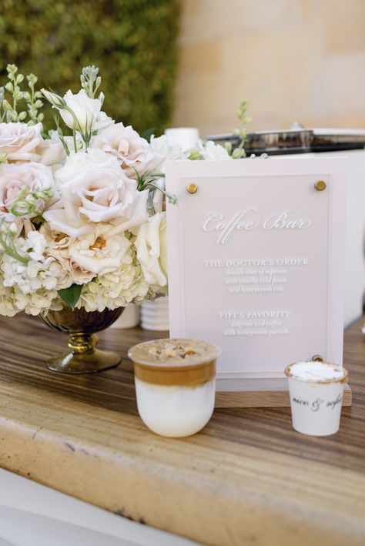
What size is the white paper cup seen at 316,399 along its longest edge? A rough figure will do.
~7 centimetres

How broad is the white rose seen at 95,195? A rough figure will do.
~9 centimetres

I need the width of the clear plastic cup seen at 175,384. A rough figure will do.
~10 centimetres

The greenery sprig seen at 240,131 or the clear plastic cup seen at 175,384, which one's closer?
the clear plastic cup

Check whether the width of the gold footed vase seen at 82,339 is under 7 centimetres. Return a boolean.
false

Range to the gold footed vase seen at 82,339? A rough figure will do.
~108 centimetres

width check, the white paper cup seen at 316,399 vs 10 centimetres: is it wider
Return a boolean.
false

